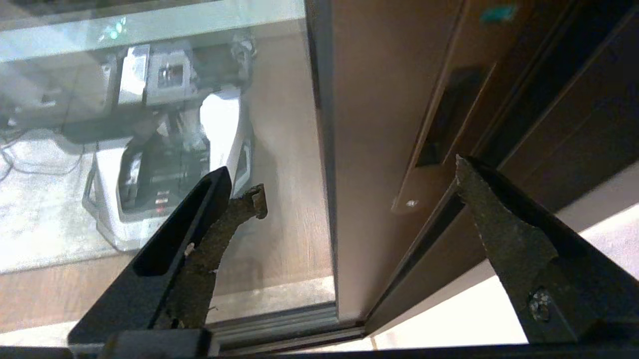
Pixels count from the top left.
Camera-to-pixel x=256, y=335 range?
approx. 111.4 centimetres

